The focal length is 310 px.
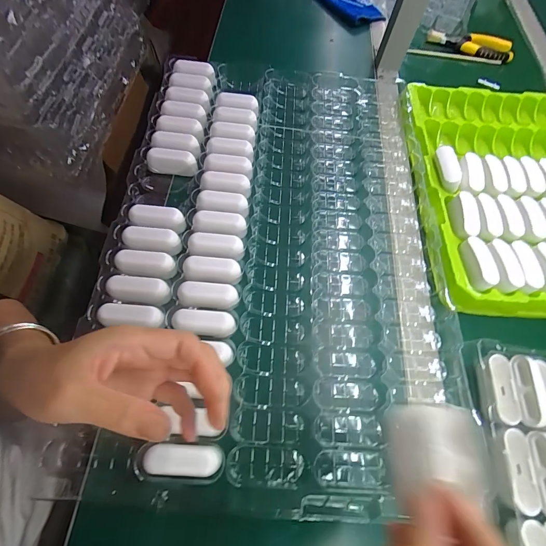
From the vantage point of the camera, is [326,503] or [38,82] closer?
[326,503]

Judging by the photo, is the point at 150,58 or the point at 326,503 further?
the point at 150,58

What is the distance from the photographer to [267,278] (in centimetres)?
36.2

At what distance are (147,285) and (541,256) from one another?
470 mm

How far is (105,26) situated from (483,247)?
1.012m

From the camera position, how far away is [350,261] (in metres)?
0.385

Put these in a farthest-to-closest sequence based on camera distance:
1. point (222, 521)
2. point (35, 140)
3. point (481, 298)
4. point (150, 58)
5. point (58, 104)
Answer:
1. point (150, 58)
2. point (35, 140)
3. point (58, 104)
4. point (481, 298)
5. point (222, 521)

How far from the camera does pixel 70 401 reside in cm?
17.5

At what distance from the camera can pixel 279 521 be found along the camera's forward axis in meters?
0.270

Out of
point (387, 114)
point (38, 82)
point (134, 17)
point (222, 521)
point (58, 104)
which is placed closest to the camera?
point (222, 521)

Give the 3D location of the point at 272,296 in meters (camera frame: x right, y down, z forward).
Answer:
(0.000, 0.027, 0.356)

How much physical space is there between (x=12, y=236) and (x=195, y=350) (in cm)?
77.9

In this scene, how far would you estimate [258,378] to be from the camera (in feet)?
1.038

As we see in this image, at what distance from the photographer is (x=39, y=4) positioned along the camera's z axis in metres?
0.576

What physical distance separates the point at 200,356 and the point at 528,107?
2.201ft

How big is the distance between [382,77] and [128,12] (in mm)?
860

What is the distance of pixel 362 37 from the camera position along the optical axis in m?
0.663

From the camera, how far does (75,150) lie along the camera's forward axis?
0.750 metres

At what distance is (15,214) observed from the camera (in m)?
0.765

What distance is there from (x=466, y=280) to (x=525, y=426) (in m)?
0.152

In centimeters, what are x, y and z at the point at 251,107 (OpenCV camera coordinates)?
(-3.1, -24.1, 45.2)

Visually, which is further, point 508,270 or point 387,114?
point 387,114

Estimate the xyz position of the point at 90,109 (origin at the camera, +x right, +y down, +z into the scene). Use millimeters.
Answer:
(-466, -419, 794)
